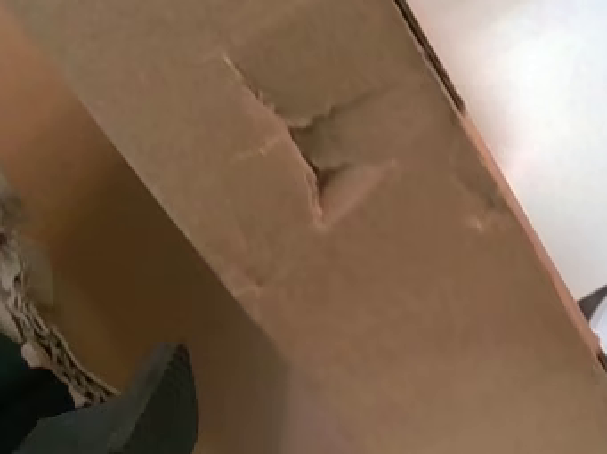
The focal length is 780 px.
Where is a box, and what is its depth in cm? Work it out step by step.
Pixel: (371, 155)
Opposite edges: (253, 318), (480, 139)
Span in pixels = sqrt((480 - 253)^2 + (318 - 139)^2) = 289 px
Real span: about 4.8 cm
Depth = focal length * real span / span in pixels = 780 * 4.8 / 289 = 13.0 cm
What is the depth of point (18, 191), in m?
0.188
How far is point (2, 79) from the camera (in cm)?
20.5
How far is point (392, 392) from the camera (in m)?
0.142
